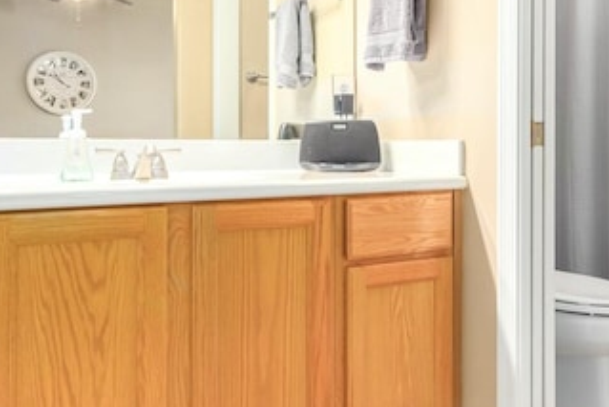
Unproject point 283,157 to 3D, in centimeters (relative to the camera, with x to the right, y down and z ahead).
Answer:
(-7, -16, 190)

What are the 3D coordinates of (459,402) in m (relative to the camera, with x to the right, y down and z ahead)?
(0.41, 0.52, 1.61)

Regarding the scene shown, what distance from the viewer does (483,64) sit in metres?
1.43

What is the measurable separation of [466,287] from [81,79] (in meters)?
1.19

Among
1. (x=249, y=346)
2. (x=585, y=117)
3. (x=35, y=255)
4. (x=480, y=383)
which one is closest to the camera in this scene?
(x=35, y=255)

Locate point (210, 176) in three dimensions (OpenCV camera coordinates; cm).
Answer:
(-27, -8, 169)

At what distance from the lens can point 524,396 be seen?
1.45 metres

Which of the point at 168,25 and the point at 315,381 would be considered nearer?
the point at 315,381

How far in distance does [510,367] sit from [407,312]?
27 cm

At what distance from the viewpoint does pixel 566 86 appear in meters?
2.30

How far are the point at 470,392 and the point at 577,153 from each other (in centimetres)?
118

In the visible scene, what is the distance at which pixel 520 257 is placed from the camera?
141cm

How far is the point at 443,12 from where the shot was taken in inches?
61.2

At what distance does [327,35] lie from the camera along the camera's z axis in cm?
194

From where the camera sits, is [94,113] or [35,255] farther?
[94,113]

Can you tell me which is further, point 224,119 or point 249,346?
point 224,119

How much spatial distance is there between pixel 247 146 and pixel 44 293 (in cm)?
89

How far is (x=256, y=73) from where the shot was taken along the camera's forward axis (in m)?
1.86

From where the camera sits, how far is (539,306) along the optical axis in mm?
1445

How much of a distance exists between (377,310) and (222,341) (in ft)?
1.30

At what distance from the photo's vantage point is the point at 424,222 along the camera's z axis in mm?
1482

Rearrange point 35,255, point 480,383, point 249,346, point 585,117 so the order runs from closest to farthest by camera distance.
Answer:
point 35,255 → point 249,346 → point 480,383 → point 585,117

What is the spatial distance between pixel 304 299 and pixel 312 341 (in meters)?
0.10
